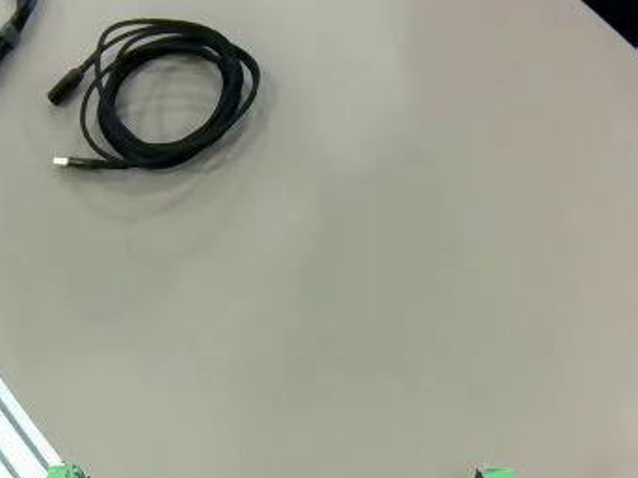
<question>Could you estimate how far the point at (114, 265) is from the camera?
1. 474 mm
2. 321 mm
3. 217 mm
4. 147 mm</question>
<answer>1</answer>
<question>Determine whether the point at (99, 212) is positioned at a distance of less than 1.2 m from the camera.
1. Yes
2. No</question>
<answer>1</answer>
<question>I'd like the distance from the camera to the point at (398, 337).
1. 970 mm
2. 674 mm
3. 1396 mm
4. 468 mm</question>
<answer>4</answer>
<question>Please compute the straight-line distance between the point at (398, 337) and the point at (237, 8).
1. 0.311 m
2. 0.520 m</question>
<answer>1</answer>
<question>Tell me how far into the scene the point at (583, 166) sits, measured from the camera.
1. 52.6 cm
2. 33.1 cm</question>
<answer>1</answer>
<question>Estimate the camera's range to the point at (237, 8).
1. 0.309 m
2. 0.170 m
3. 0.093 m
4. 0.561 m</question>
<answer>4</answer>
